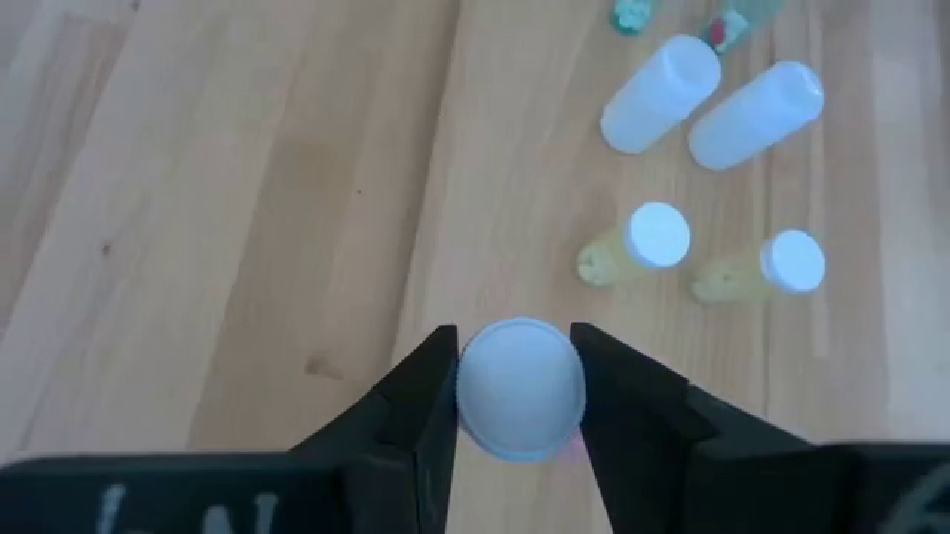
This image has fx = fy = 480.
**If the white cap at (520, 380) got shoved toward the white-capped bottle at (777, 103), would it move to the right from the camera's view?**
yes

**Suppose a person claims the white cap at (520, 380) is farther from the lens than the yellowish bottle at (644, 245). Is that person wrong or right?**
wrong

**If the white-capped bottle at (777, 103) slid into the white cap at (520, 380), which way would the white cap at (520, 380) get knocked from the camera's view, right or left?**
left

**To drop the yellowish bottle at (644, 245) out of the shot soonest, which way should the camera pan, right or left?**
left

**After a quarter turn to the right, which edge would the yellowish bottle at (644, 245) be closer to, the top or bottom?**
bottom

**Which fits the blank to make this true, farther from or closer to: 'the white cap at (520, 380) is ___ the camera than the yellowish bottle at (644, 245)'?**
closer to

